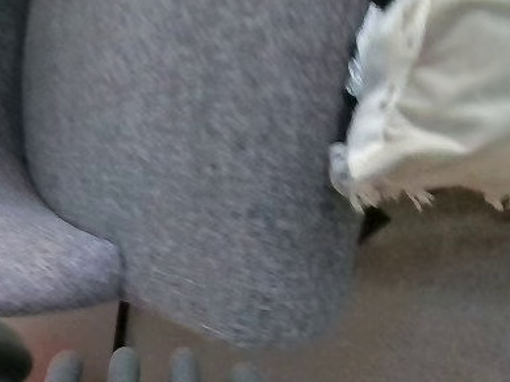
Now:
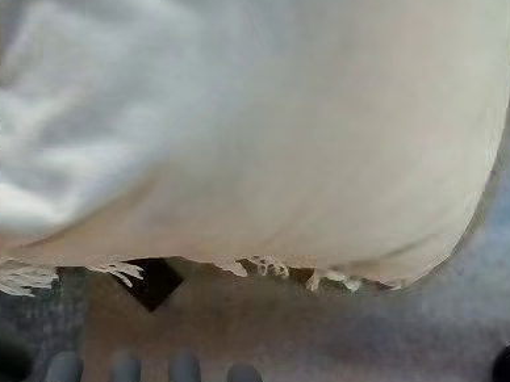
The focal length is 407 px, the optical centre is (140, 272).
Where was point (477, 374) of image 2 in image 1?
out of view
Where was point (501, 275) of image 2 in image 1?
out of view
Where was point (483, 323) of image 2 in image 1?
out of view
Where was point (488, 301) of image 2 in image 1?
out of view
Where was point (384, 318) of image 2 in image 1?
out of view
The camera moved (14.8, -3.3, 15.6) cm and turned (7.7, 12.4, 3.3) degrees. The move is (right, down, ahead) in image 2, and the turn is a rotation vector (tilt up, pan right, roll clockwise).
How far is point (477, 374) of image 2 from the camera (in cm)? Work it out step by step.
Match in image 1: out of view, so can't triangulate
Estimated depth ~ 35.4 cm
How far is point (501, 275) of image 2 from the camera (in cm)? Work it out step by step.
Match in image 1: out of view, so can't triangulate
Estimated depth ~ 34.3 cm
